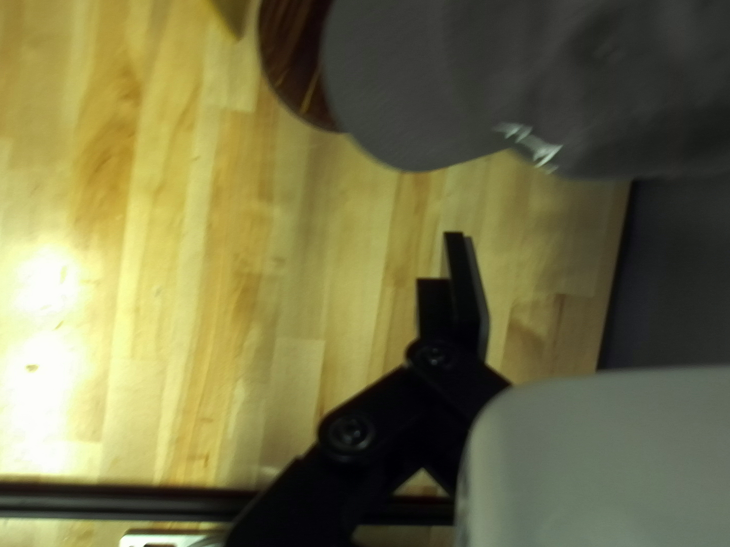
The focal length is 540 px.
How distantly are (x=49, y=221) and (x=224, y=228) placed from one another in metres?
0.141

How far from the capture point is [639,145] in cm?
19.8

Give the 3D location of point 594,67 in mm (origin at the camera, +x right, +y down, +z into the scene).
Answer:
(82, -74, 188)

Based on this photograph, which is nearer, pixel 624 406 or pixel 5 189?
pixel 624 406

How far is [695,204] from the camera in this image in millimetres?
470

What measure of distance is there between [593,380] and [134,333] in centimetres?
47.6

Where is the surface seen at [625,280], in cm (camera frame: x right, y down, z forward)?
(27.6, 0.7, 55.6)

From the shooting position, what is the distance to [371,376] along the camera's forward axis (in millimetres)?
525

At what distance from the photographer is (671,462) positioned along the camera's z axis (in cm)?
6.2

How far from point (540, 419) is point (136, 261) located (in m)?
0.468

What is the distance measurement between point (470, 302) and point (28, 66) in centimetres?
48.5

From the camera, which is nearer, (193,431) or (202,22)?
(202,22)

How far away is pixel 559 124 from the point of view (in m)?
0.206

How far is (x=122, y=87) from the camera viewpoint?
18.29 inches

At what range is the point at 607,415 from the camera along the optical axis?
2.71 inches

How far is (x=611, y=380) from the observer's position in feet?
0.243

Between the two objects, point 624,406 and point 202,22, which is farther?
point 202,22

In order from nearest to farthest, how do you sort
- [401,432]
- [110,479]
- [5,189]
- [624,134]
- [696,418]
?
1. [696,418]
2. [401,432]
3. [624,134]
4. [5,189]
5. [110,479]

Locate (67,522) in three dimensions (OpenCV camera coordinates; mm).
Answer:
(-267, 224, 491)

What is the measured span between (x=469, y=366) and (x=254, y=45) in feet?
1.487

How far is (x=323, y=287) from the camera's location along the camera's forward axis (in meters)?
0.509

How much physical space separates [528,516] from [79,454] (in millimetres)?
524

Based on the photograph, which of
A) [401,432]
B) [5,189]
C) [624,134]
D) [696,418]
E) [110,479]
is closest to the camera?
[696,418]
